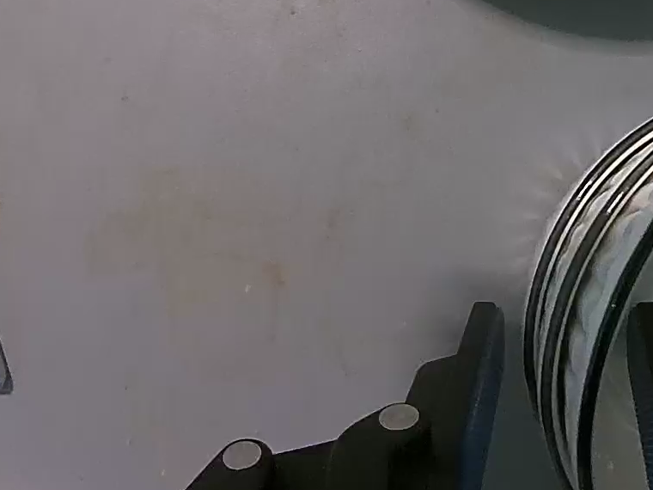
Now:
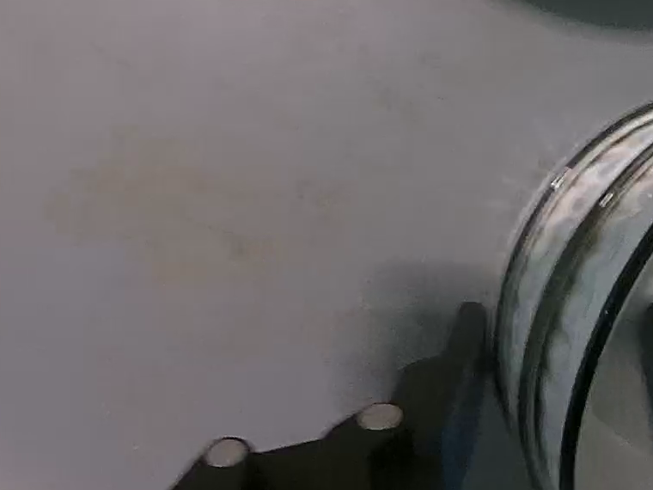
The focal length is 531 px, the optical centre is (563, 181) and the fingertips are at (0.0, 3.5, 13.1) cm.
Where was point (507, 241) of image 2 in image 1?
[536, 247]
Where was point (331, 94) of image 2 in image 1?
[349, 126]
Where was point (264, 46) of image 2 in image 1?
[279, 84]
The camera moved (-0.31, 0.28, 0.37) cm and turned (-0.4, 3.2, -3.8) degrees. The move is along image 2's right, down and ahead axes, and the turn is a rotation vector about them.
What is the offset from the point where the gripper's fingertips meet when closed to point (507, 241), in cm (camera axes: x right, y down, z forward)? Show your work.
Match in image 1: (536, 247)
Lens distortion: too large to triangulate
Depth by eye ≈ 15.4 cm
Right of the camera = (x − centre x) × depth / focal length = (507 − 563) × 15.4 / 531 = -1.6 cm
Down from the camera = (y − centre y) × depth / focal length = (241 − 181) × 15.4 / 531 = 1.7 cm
Offset = (right, down, depth) − fingertips = (-1.6, 1.7, 15.4) − (0.0, 3.5, 13.1) = (-1.6, -1.8, 2.3) cm
Between the fingers? no
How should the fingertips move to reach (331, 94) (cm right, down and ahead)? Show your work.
Match in image 1: (349, 126)
Lens distortion: too large to triangulate
Depth by eye ≈ 13.5 cm
Right of the camera ≈ -6.4 cm
Down from the camera ≈ -2.4 cm
Offset = (right, down, depth) − fingertips = (-6.4, -2.4, 13.5) − (0.0, 3.5, 13.1) = (-6.4, -5.9, 0.4) cm
Between the fingers? no
